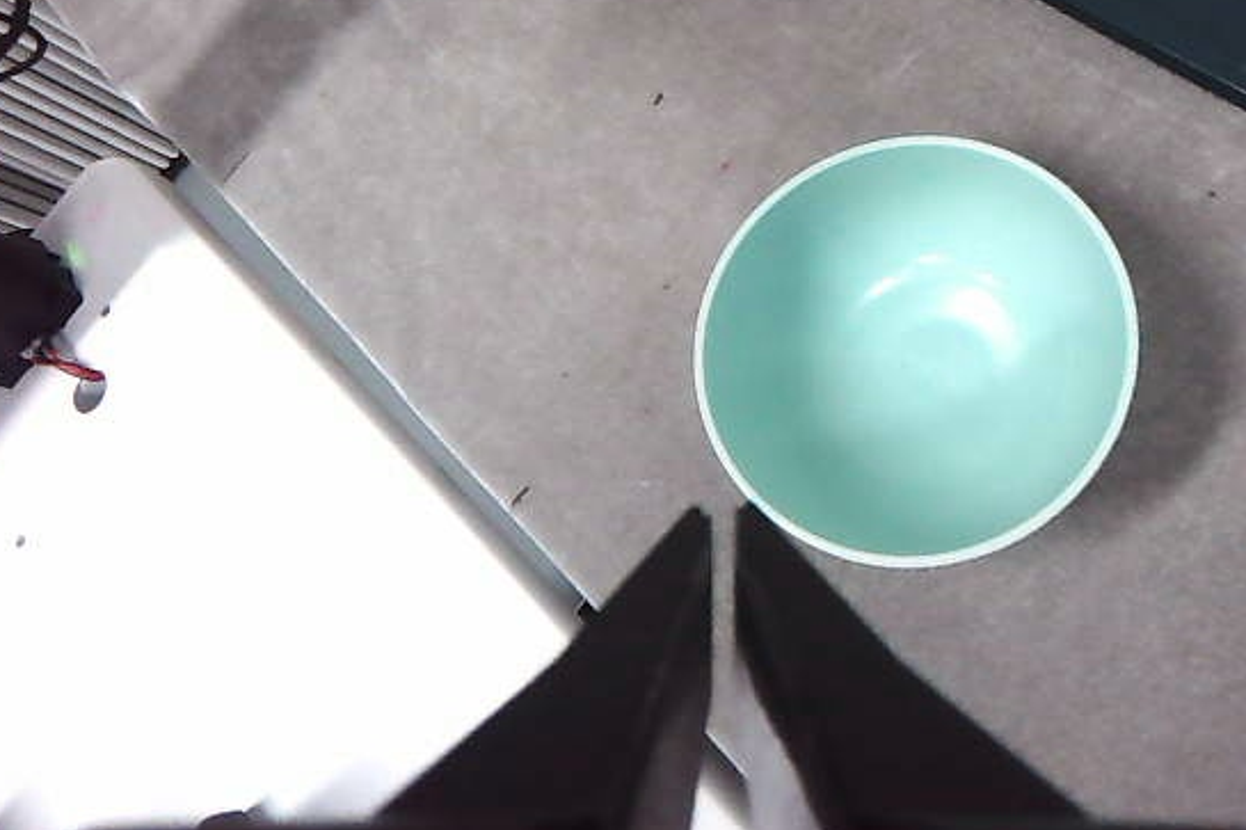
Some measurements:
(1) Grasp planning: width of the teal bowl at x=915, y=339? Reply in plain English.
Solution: The teal bowl at x=915, y=339 is approximately 11.3cm in width.
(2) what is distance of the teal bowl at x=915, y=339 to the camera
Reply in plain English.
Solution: The range from the camera to the teal bowl at x=915, y=339 is 33.0cm.
